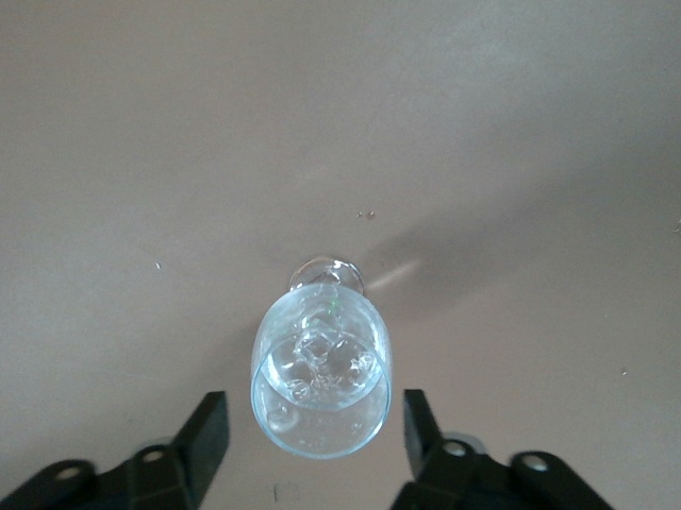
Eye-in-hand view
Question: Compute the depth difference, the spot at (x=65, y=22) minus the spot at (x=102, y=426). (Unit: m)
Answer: -0.056

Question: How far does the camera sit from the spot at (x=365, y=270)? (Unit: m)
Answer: 0.379

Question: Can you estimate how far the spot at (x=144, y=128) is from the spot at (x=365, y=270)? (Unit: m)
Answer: 0.232

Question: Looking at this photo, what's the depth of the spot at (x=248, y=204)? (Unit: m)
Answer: 0.369

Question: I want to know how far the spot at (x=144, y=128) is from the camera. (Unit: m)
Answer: 0.358

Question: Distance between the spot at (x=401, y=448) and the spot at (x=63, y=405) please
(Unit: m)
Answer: 0.334

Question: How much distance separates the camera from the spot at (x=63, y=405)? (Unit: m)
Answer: 0.396

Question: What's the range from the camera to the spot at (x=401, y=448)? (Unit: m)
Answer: 0.408

